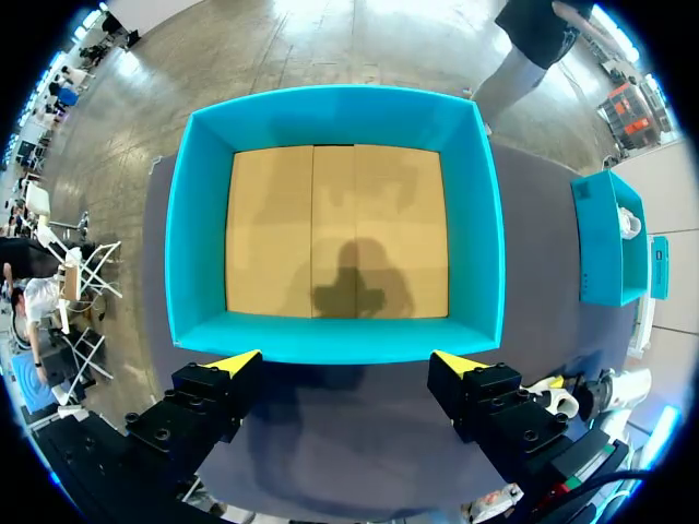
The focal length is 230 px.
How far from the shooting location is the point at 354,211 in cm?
33.9

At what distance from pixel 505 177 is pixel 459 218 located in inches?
7.28

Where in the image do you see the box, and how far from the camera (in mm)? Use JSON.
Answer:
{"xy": [340, 109], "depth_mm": 246}

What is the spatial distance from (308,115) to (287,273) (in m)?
0.23

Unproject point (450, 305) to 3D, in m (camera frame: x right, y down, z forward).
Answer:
(0.160, 0.059, 0.332)

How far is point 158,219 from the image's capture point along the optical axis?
343mm

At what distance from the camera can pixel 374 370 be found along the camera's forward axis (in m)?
0.34

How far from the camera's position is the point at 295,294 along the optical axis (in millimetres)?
339

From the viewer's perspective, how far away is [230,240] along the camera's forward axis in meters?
0.34

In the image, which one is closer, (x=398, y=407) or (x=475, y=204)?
(x=475, y=204)

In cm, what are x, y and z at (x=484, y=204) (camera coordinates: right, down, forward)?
(15.9, -7.3, 22.8)

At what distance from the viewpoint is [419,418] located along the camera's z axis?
0.34 m

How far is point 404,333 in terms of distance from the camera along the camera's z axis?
0.885ft

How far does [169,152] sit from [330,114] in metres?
1.59

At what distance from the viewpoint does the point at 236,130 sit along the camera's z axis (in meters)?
0.27

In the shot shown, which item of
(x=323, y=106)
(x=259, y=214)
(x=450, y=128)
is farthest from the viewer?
(x=259, y=214)

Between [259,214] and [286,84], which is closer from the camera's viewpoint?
[259,214]

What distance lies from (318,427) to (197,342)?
27.2 centimetres
